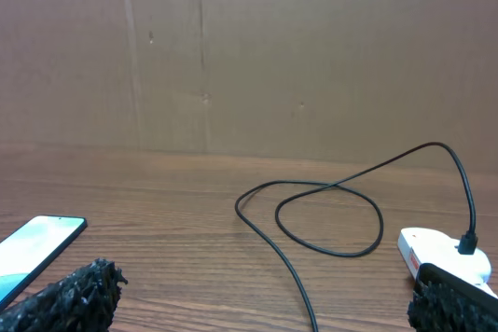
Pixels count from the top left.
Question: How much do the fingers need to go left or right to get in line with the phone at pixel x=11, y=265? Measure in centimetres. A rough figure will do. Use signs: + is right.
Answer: -28

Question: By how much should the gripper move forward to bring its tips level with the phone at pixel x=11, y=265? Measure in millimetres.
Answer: 180

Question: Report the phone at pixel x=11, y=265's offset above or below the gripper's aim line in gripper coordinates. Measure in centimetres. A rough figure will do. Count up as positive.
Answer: -16

